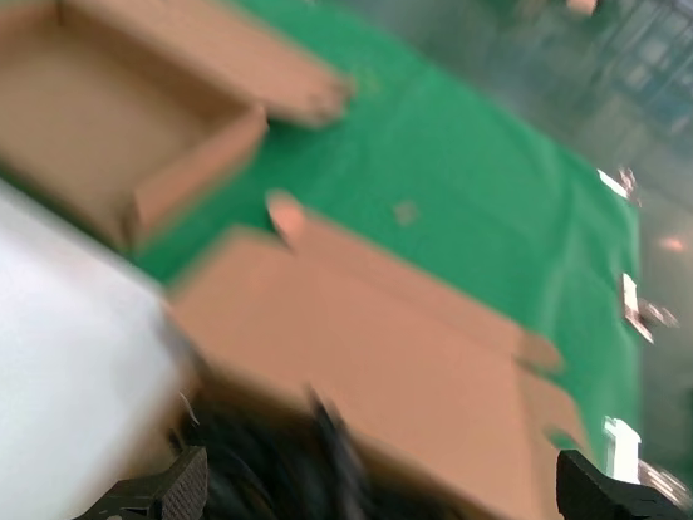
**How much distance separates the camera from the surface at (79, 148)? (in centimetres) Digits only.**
43.4

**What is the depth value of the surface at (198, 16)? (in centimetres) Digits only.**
58.1

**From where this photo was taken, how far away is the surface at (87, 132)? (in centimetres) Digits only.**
44.7

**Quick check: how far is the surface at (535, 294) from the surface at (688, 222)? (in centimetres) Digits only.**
222.1

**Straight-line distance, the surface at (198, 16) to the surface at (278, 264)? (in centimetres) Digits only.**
35.1

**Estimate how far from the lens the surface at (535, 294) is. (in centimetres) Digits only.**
53.9

